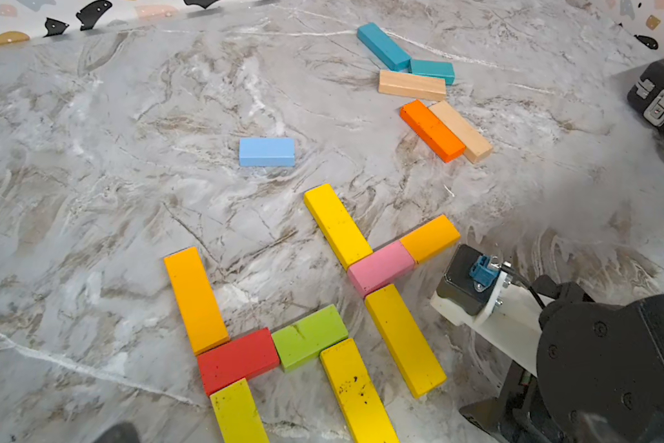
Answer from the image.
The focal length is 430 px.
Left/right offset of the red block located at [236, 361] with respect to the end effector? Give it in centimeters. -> 9 centimeters left
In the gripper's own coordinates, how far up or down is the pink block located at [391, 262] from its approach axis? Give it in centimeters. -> 15 centimeters down
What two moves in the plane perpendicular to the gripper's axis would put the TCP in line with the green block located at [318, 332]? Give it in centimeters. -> 3 centimeters left and 17 centimeters down
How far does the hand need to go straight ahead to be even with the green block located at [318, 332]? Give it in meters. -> 0.22 meters
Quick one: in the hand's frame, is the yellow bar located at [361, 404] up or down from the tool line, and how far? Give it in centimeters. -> 20 centimeters down
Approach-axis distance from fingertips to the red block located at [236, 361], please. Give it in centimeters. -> 19 centimeters
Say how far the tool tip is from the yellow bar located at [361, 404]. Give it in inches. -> 10 inches
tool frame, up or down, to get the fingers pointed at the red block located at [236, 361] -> Down
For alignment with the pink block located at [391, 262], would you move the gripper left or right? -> Right
